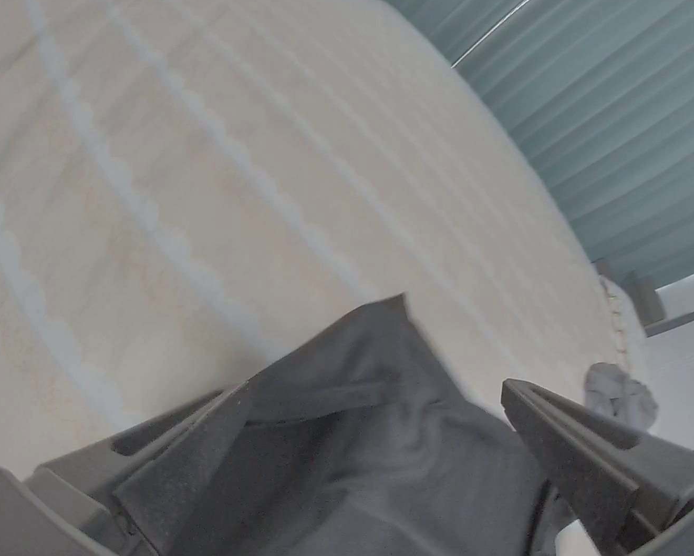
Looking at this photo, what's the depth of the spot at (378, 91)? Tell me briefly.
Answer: 33.2 centimeters, roughly.
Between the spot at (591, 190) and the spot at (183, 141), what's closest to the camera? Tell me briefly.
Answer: The spot at (183, 141) is the nearer one.
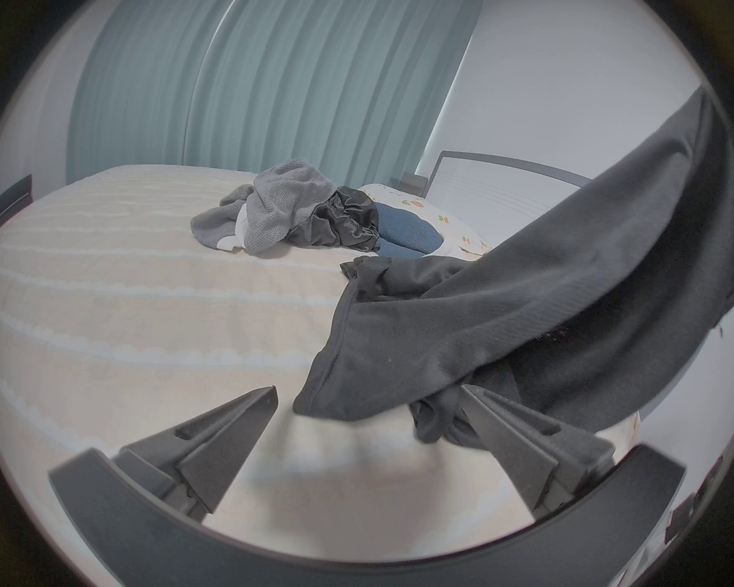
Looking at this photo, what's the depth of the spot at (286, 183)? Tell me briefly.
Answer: 26.7 centimeters, roughly.
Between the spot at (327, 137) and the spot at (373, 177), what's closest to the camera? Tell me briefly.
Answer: The spot at (327, 137) is the nearer one.
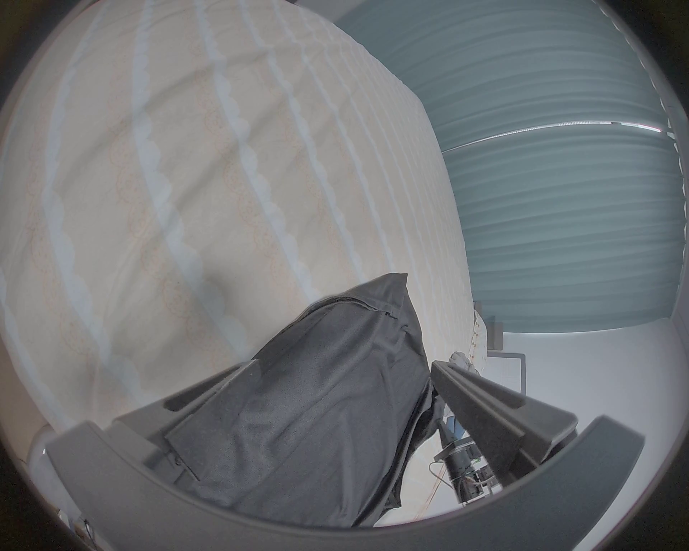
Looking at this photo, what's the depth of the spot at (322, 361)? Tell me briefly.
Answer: 16.7 centimeters, roughly.
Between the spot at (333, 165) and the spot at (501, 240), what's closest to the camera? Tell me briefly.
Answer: The spot at (333, 165) is the nearer one.
